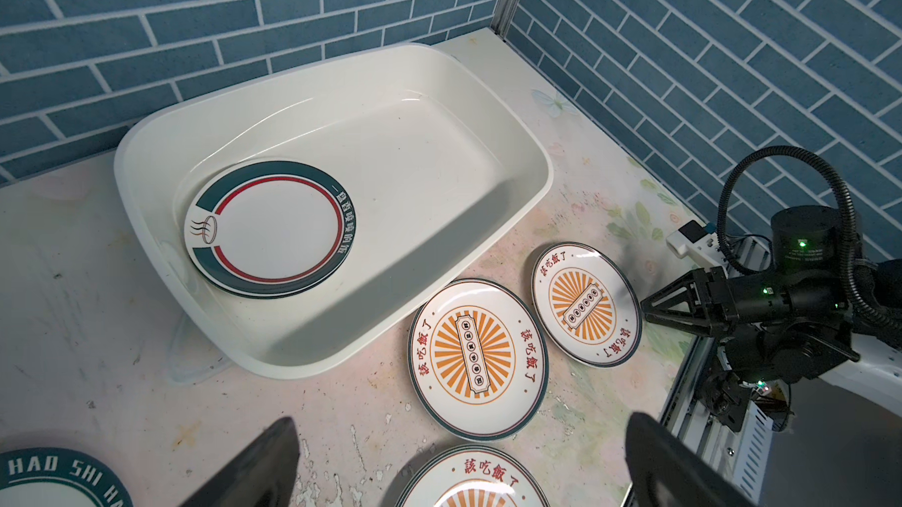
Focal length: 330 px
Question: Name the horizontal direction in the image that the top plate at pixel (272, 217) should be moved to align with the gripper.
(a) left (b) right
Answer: b

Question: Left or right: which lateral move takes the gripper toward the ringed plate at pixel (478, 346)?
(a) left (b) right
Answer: b

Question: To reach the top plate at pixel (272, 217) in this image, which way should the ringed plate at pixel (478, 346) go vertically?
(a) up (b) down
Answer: a

